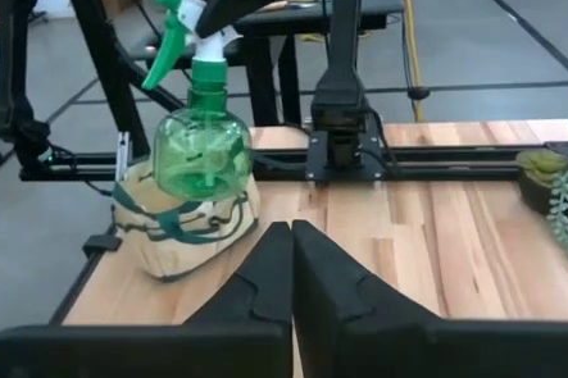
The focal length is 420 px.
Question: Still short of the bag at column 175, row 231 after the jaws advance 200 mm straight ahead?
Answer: yes

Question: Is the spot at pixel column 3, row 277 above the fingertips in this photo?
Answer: no

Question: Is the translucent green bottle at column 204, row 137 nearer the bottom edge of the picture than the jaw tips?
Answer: no

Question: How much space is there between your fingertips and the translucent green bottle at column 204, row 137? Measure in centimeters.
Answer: 24.9 cm

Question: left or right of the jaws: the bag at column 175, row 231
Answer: left

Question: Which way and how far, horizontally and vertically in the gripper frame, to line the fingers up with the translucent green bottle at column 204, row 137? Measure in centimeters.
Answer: 4.9 cm left, 4.4 cm down

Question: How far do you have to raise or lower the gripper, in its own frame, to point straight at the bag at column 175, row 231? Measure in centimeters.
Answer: 18.6 cm down

